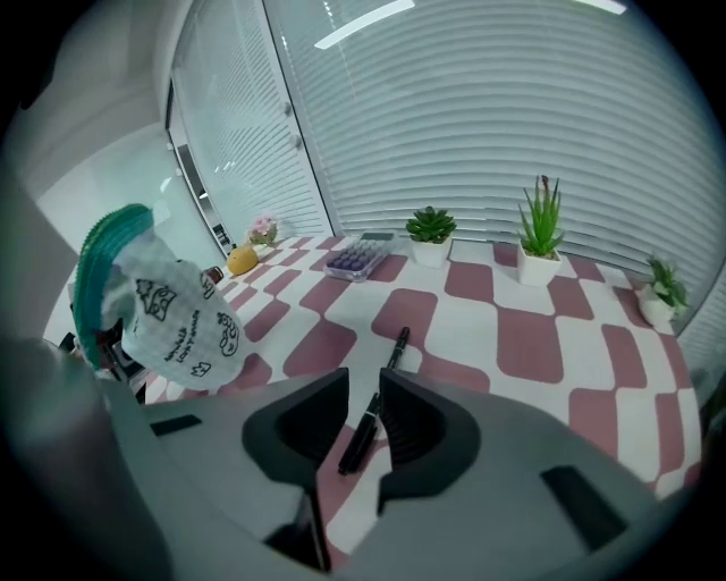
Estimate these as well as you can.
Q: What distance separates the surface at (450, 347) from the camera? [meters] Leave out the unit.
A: 0.151
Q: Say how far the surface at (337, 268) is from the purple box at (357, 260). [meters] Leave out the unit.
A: 0.036
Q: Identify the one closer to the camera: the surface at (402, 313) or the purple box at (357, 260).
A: surface at (402, 313)
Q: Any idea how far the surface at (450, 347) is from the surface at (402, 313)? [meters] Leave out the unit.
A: 0.069
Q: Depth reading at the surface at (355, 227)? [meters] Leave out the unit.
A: 0.467
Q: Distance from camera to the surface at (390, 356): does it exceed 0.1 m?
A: yep
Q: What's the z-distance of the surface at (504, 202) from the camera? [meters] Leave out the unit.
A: 0.241
